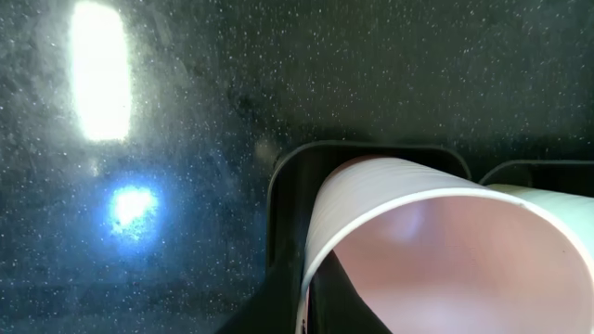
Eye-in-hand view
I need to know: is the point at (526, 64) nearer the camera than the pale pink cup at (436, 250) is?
no
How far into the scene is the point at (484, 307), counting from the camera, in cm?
I'd say 10.3 centimetres.
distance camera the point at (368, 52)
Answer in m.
Roughly 0.160 metres from the viewpoint.
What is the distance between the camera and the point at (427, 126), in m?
Approximately 0.173 metres.
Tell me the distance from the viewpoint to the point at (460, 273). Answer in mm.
Approximately 114 millimetres.
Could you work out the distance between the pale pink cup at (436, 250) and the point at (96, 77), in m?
Just about 0.167 metres.
